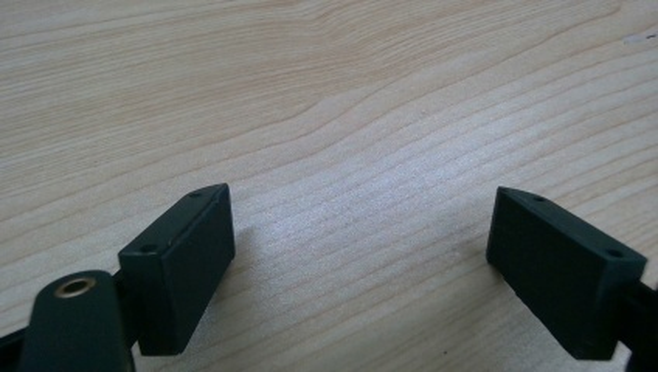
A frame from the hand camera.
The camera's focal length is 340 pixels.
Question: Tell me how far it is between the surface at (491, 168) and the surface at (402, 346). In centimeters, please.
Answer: ~7.2 centimeters

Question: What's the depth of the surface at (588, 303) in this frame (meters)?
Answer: ~0.065 meters

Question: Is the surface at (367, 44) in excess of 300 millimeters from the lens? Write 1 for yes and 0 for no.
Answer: 0

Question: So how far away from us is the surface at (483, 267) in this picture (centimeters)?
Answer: ~11.1 centimeters

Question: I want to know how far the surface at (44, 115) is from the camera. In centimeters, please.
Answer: ~13.5 centimeters

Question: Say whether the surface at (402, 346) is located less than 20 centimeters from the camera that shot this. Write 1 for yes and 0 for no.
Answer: 1

